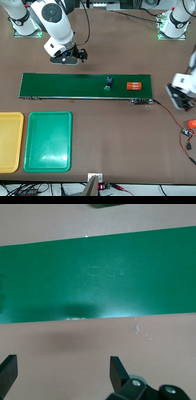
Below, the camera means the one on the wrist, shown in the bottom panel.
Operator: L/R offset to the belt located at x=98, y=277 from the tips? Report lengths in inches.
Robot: Right by 2.2 inches.
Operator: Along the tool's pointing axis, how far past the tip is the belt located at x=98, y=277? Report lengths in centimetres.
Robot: 13.3 centimetres.
